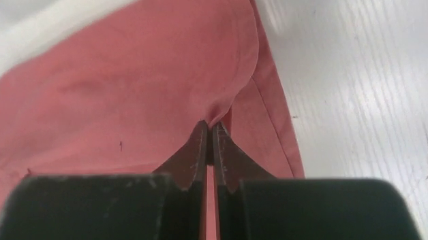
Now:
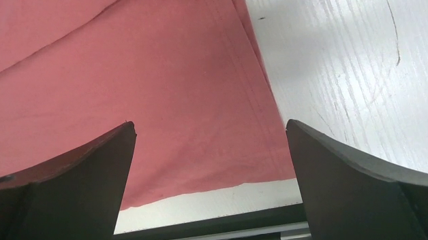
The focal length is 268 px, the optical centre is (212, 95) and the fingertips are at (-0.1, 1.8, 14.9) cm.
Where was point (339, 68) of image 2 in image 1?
[367, 171]
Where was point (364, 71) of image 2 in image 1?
[393, 177]
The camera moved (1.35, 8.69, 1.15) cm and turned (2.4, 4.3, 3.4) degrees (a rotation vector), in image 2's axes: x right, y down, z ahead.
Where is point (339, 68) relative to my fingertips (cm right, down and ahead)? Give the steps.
Same point in image 1: (367, 171)
Lens distortion: small
With the camera's turn undone = (367, 171) rotated by (-2.4, -4.3, -3.4) degrees = (347, 171)
Shift in y = 171 - 68 = 103 px
Pixels from centre = 171 - 95 = 76 px
Depth = (focal length · move down - pixels from centre · move ahead) / shift = (268 · 8.69 - 76 · 1.15) / 103 = (2328.92 - 87.4) / 103 = 2241.52 / 103 = 21.8 cm
Right of the camera = (x - centre x) · depth / focal length = (339 - 212) · 21.8 / 268 = 10.3 cm
Down from the camera = (y - centre y) · depth / focal length = (68 - 95) · 21.8 / 268 = -2.2 cm
From the fingertips = (right, down, depth) - fingertips = (10.3, -2.2, 21.8) - (-0.1, 1.8, 14.9) = (10.4, -4.0, 6.9) cm
Between the fingers? no
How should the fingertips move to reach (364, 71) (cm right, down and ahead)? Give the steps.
Same point in image 1: (393, 177)
Lens distortion: small
With the camera's turn undone = (393, 177) rotated by (-2.4, -4.3, -3.4) degrees = (372, 175)
Shift in y = 175 - 71 = 104 px
Pixels from centre = 175 - 95 = 80 px
Depth = (focal length · move down - pixels from centre · move ahead) / shift = (268 · 8.69 - 80 · 1.15) / 104 = (2328.92 - 92) / 104 = 2236.92 / 104 = 21.5 cm
Right of the camera ≈ 12.4 cm
Down from the camera ≈ -1.9 cm
From the fingertips = (right, down, depth) - fingertips = (12.4, -1.9, 21.5) - (-0.1, 1.8, 14.9) = (12.5, -3.7, 6.6) cm
Between the fingers? no
